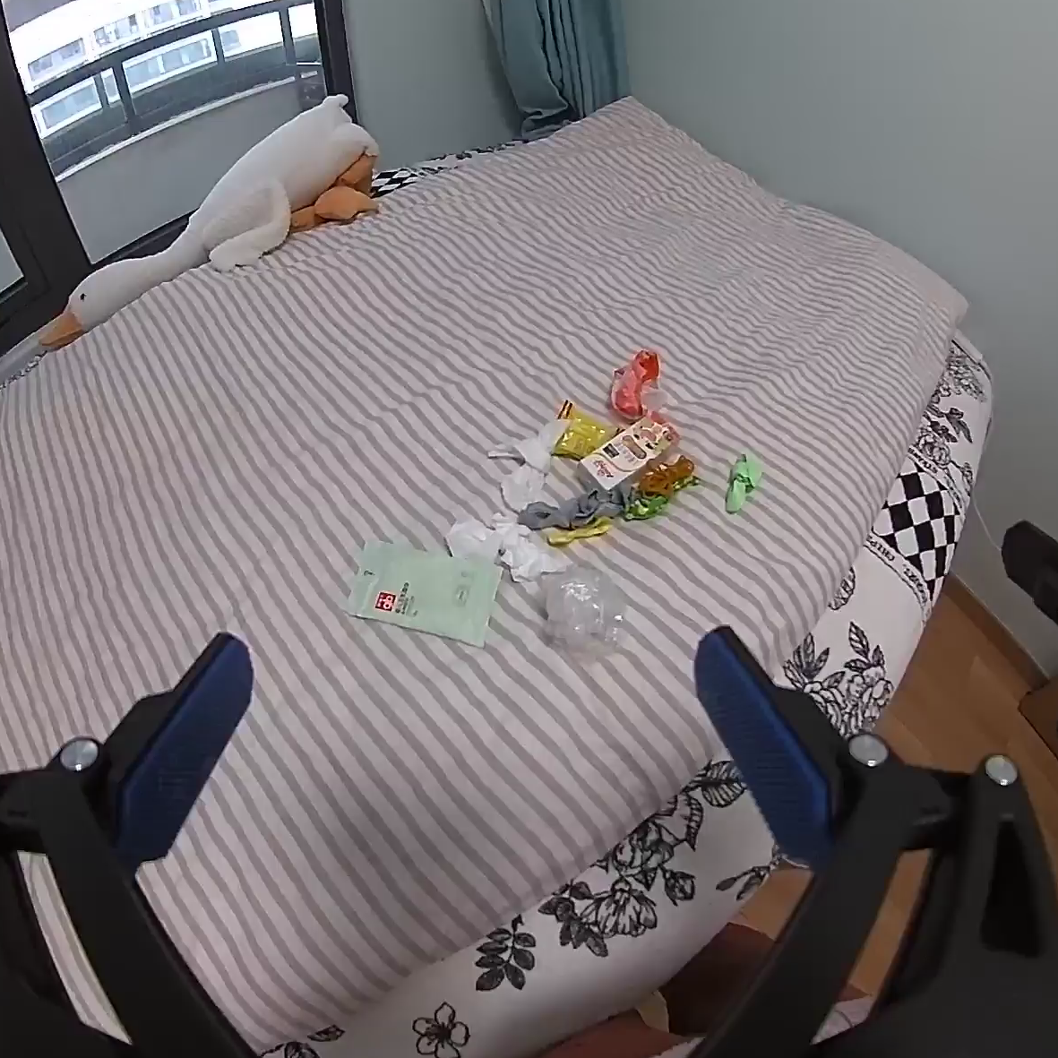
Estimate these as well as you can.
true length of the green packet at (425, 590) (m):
0.152
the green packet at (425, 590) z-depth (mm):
551
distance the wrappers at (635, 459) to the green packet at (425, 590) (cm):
27.2
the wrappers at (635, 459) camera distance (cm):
59.8
